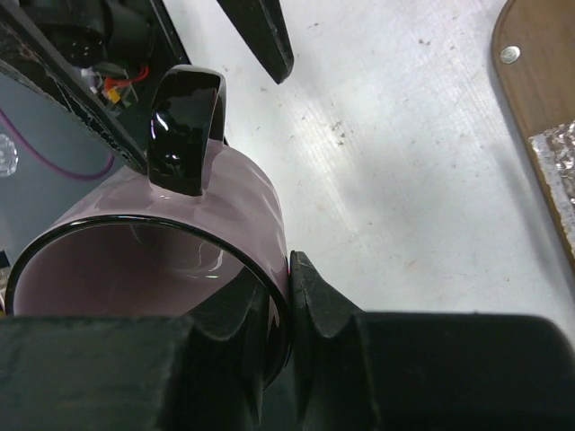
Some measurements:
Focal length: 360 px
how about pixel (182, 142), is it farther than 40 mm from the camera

Yes.

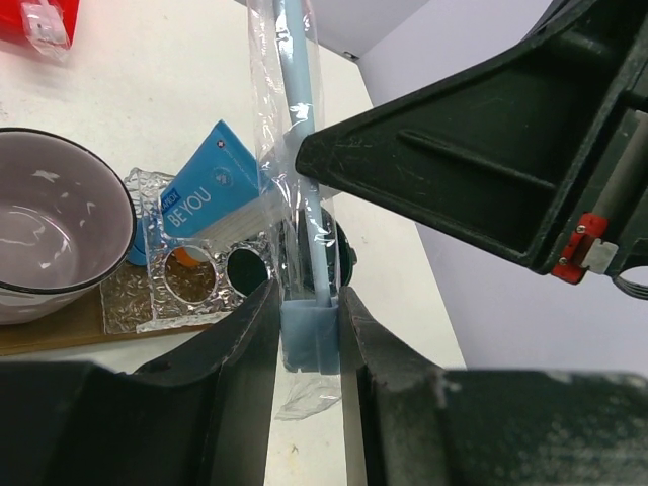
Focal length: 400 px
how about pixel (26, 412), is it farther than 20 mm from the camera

Yes.

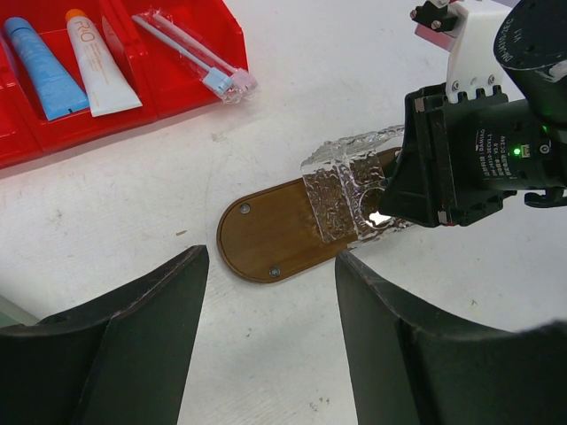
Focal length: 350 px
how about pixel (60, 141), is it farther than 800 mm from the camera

No.

